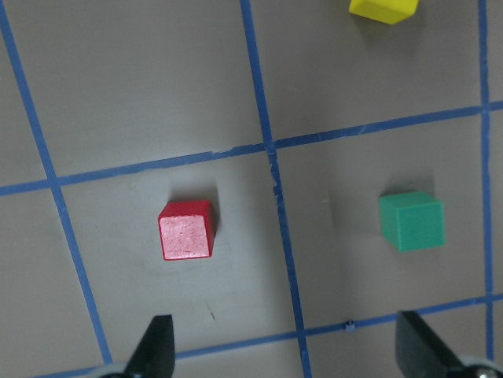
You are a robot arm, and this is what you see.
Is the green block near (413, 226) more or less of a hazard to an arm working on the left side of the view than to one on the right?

Less

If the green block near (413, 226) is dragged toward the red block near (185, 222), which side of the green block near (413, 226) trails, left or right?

Right

